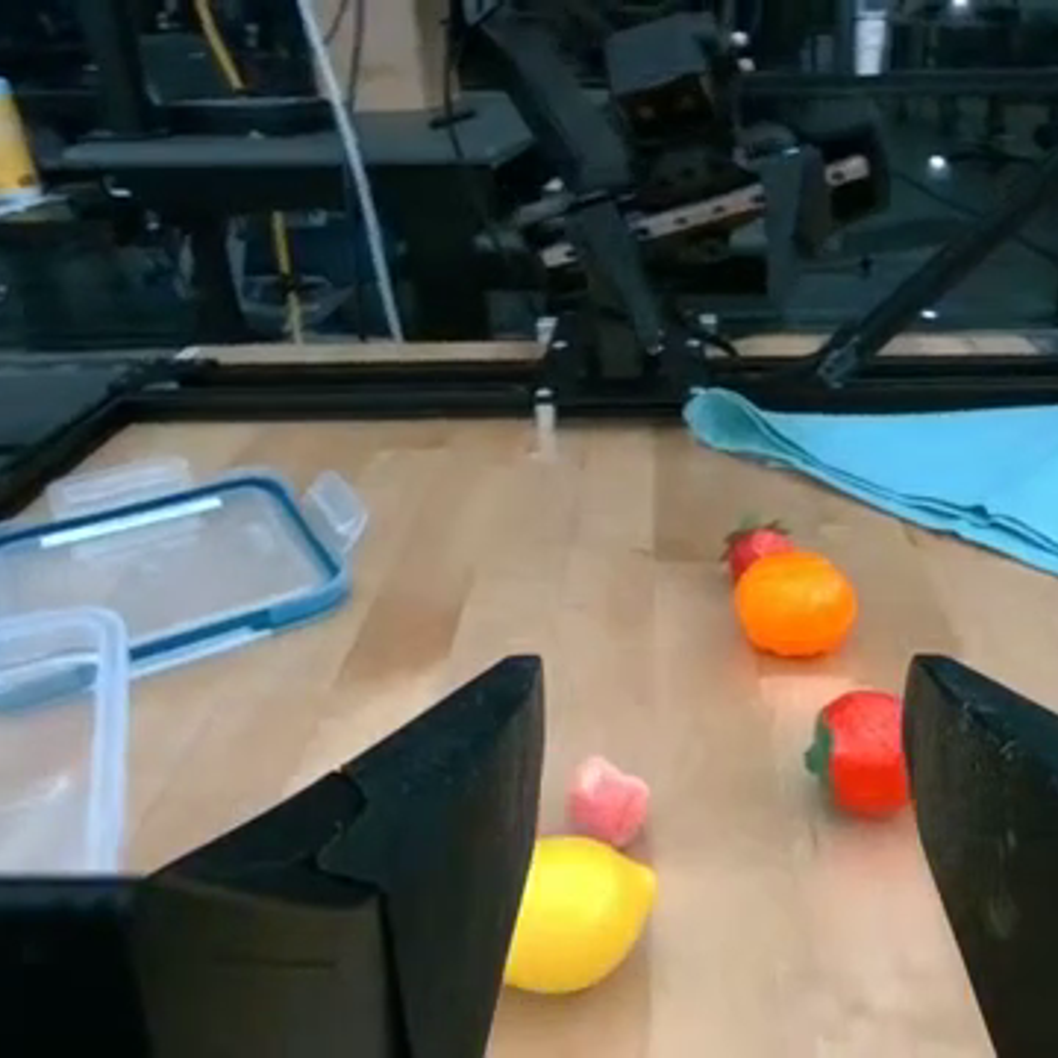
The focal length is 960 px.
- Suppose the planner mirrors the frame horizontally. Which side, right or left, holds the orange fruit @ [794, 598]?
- Left
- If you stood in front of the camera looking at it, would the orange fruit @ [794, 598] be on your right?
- No
